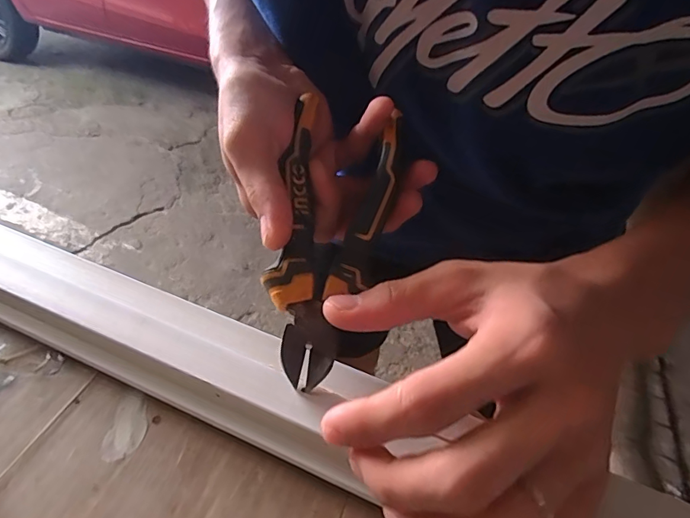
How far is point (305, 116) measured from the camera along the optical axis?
23.5 cm

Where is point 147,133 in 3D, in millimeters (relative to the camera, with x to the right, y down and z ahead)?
(-967, -616, 2116)

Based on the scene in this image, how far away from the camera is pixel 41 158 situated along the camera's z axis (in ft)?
5.992

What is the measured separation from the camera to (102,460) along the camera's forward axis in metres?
0.186

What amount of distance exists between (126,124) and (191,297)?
1315 mm

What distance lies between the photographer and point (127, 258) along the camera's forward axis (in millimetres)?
1450

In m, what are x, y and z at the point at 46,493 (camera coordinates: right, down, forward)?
(-0.118, 0.092, 0.177)

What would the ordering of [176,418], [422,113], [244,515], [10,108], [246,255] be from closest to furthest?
[244,515] < [176,418] < [422,113] < [246,255] < [10,108]

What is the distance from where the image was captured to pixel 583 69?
0.670 ft

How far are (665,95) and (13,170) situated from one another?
7.042ft

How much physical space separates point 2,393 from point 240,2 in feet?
0.844

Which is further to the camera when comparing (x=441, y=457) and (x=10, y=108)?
(x=10, y=108)

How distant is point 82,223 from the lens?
154.0 centimetres

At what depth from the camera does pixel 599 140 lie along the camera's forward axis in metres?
0.239

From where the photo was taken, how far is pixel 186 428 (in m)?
0.200

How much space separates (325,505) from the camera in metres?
0.183

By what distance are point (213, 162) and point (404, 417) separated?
204.0 centimetres

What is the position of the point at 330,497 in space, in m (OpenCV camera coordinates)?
(-0.006, 0.095, 0.185)

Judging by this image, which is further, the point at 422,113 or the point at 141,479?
the point at 422,113

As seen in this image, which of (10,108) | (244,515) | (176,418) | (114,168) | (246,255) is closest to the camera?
(244,515)

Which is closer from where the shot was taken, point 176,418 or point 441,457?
point 441,457

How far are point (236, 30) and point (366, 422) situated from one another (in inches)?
9.09

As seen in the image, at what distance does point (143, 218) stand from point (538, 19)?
1.649 metres
